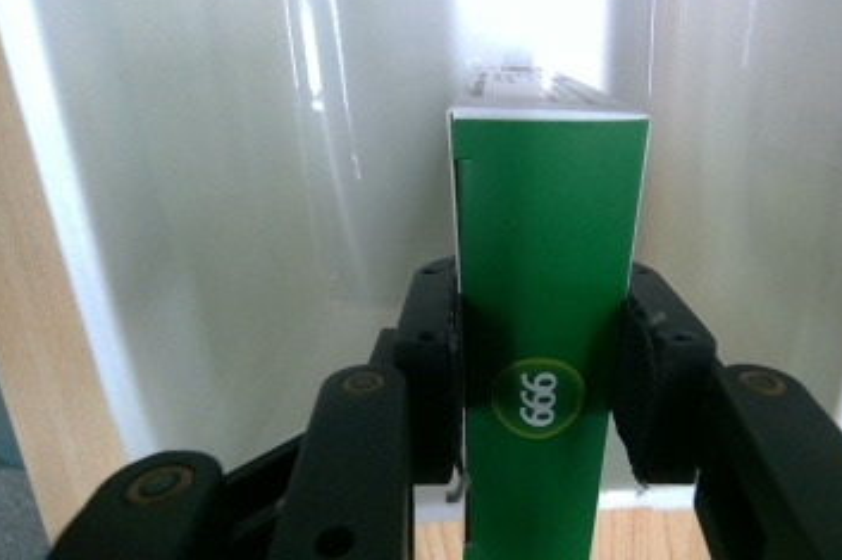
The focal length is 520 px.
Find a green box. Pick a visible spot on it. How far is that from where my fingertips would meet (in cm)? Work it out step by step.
Where the fingertips would meet: pixel (531, 303), depth ≈ 11.2 cm
Green box: pixel (545, 137), depth ≈ 7.7 cm
Ahead = object depth − fingertip depth = 7.7 − 11.2 = -3.5 cm
Right of the fingertips ≈ -0.1 cm
Down from the fingertips ≈ -2.7 cm
Straight-line distance = √(ahead² + right² + down²) = √((-3.5)² + (-0.1)² + (-2.7)²) = 4.4 cm
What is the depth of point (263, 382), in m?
0.184
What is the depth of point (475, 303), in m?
0.087
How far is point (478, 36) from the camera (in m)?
0.211
